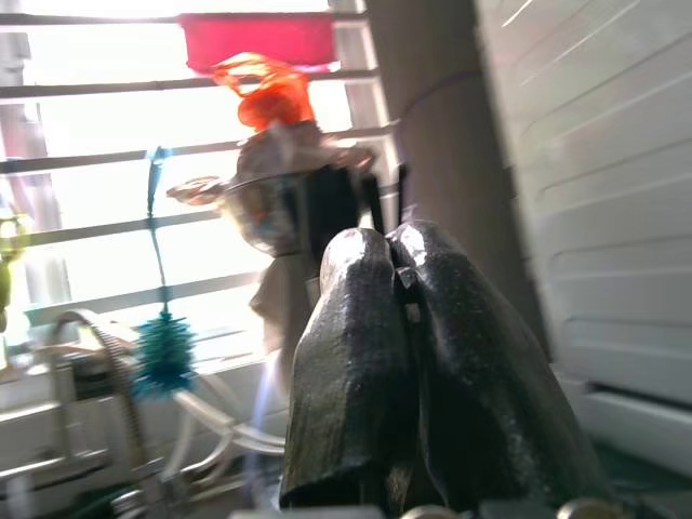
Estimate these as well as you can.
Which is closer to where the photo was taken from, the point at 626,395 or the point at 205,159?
the point at 626,395
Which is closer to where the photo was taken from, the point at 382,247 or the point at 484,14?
the point at 382,247
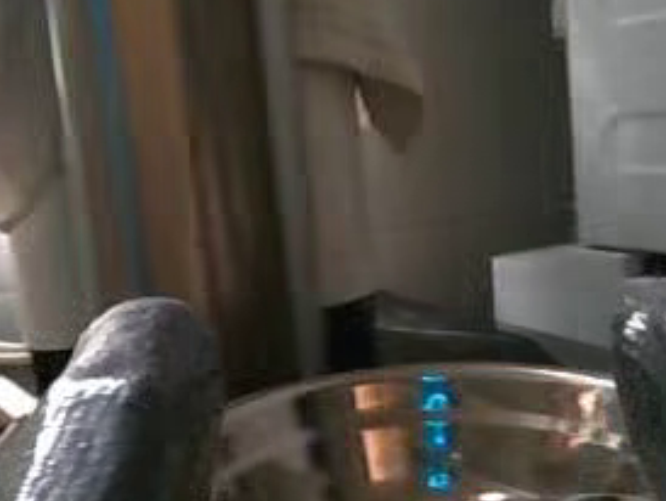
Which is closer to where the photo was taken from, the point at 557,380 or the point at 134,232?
the point at 557,380
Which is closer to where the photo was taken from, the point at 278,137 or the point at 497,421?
the point at 497,421
